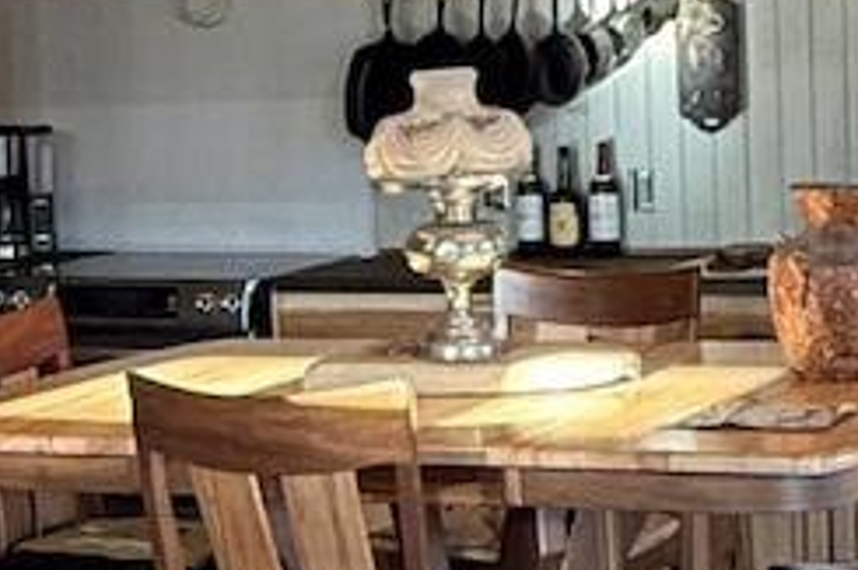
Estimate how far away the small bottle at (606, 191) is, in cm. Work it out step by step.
Edge pixels: (603, 141), (607, 256)
Real size ≈ 27.3 cm
Size in the image = √((607 − 603)² + (256 − 141)²) = 115 px
Focal length ≈ 2340 px
Depth = focal length × real size ÷ size in the image = 2340 × 27.3 ÷ 115 = 555.5 cm
